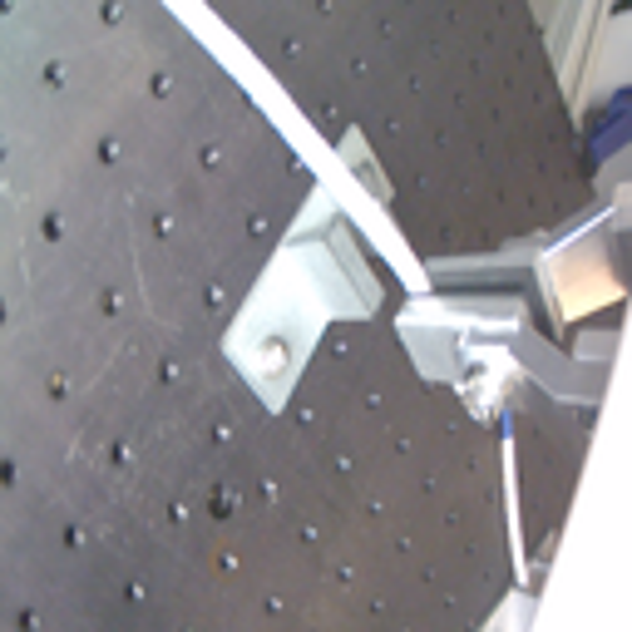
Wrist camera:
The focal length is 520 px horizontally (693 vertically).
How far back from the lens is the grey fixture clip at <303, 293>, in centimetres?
19.0 cm from the camera.
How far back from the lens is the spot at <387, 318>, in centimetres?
22.0 cm from the camera.
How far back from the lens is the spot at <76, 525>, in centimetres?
14.2 cm from the camera.
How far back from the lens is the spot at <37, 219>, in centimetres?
13.6 cm from the camera.
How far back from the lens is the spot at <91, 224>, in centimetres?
14.6 cm from the camera.
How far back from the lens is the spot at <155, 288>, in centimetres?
15.9 cm from the camera.
